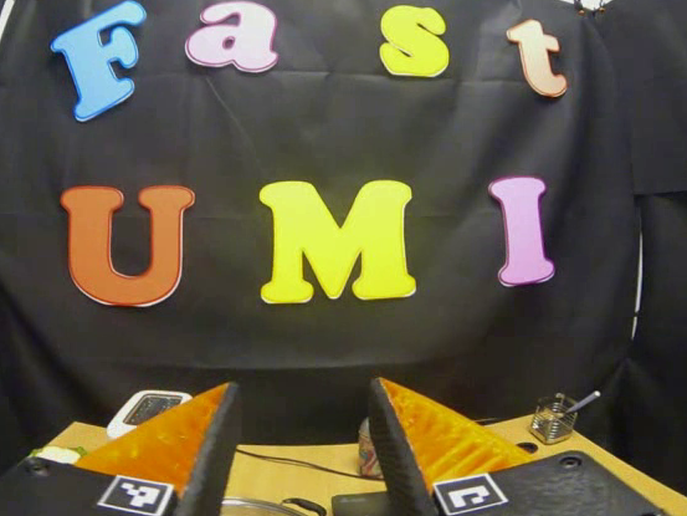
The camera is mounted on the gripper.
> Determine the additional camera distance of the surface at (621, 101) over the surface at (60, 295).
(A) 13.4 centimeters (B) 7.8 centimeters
A
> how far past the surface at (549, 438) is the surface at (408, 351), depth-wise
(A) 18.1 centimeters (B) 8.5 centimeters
A
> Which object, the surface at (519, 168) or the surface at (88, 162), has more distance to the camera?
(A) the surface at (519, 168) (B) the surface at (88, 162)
A
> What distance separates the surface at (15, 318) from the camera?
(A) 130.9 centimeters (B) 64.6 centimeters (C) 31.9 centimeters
B
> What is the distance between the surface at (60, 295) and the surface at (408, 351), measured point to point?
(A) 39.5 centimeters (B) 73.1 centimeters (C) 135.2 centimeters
B
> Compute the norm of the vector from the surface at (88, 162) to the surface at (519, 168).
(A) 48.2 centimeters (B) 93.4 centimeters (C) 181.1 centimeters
B
